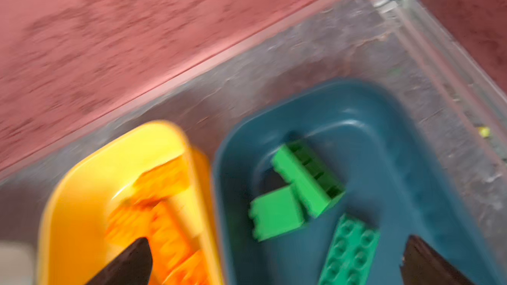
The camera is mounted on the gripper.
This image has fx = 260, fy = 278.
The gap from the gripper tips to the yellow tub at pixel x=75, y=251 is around 0.272 m.
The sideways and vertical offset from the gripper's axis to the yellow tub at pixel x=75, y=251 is 0.197 m left and 0.151 m down.
